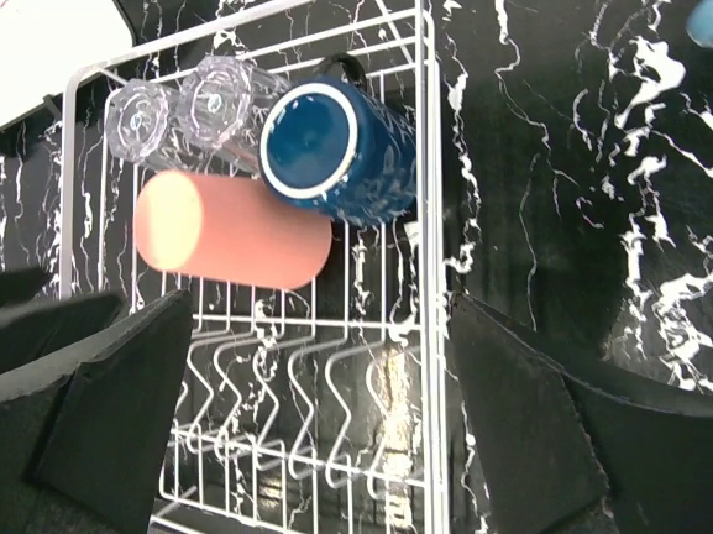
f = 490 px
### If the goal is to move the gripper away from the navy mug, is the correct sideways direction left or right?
Left

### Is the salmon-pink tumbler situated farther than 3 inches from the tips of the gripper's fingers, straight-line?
Yes

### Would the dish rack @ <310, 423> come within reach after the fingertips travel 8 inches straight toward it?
No

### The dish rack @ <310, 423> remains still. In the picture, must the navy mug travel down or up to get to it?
Down

